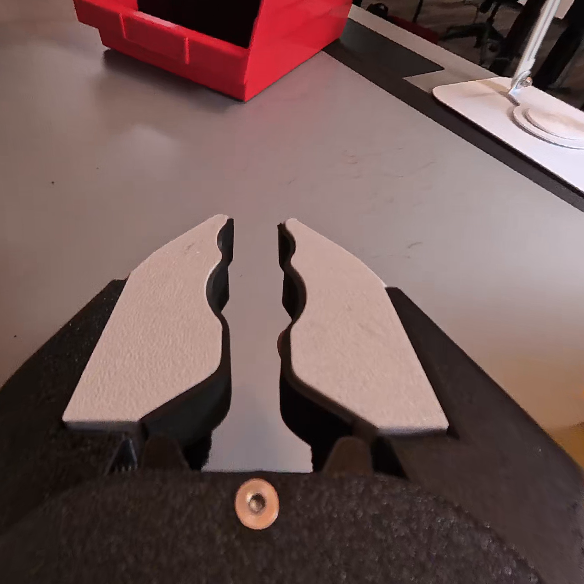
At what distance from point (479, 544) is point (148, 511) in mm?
42

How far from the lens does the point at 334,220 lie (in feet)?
0.86

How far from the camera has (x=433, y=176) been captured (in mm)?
317

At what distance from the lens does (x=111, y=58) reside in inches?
13.70

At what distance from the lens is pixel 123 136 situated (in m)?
0.27

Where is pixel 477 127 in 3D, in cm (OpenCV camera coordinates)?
(19.2, -17.6, 38.8)

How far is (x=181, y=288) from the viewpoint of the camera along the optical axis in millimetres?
91

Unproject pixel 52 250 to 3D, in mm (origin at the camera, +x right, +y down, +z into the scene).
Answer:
(-140, -25, 202)

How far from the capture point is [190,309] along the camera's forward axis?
0.281 ft

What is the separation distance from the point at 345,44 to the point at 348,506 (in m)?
0.57

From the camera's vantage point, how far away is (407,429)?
0.226 ft

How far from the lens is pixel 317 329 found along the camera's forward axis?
85 millimetres

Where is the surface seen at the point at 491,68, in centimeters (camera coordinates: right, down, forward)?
(92.7, -105.8, 170.1)

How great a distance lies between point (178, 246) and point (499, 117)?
1.404 ft

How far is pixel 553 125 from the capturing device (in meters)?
0.39
